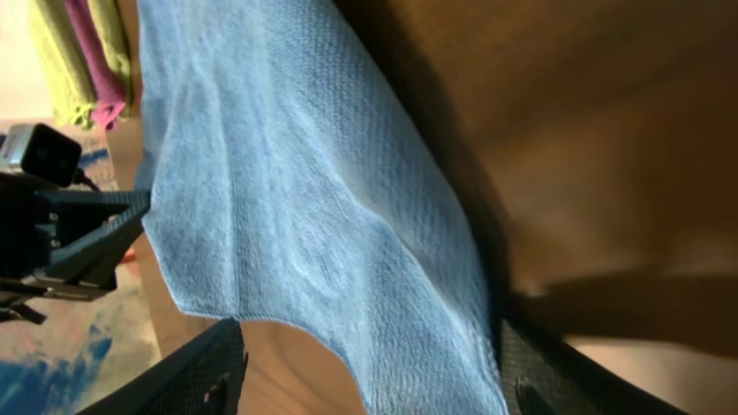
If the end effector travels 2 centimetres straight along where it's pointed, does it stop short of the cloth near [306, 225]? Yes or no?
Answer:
yes
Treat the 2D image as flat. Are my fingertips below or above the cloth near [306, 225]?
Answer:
below
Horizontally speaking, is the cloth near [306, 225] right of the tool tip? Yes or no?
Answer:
no
